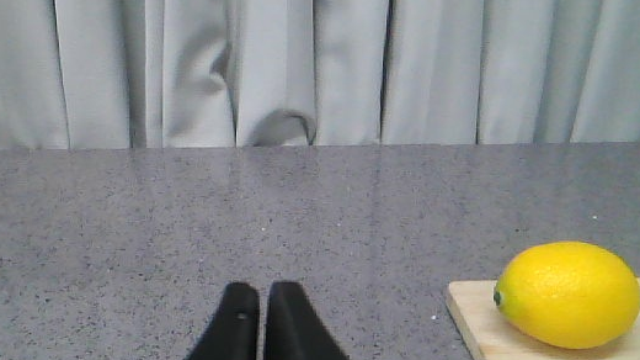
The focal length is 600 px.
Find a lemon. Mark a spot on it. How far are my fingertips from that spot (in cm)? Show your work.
Where the fingertips would meet: at (262, 325), depth ≈ 11.6 cm
Lemon: at (570, 295), depth ≈ 36.5 cm
Ahead = object depth − fingertip depth = 36.5 − 11.6 = 24.9 cm
Right of the fingertips ≈ 18.3 cm
Down from the fingertips ≈ 5.2 cm
Distance = √(ahead² + right² + down²) = √(24.9² + 18.3² + 5.2²) = 31.3 cm
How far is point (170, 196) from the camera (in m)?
0.63
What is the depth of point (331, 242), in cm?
54.4
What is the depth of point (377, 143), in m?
0.76
